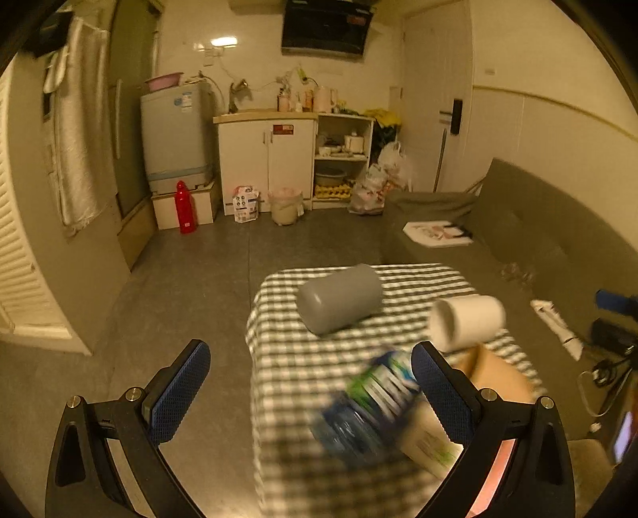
The camera depth at the white cup at pixel (467, 323) is 25 cm.
In this photo, of the red bottle and the grey-and-white checked cloth, the more distant one is the red bottle.
The photo places the washing machine at a depth of 127 cm.
End to end, the grey cup at pixel (339, 299) spans about 11 cm.
From the image, the width of the grey cup at pixel (339, 299) is estimated at 7 cm.
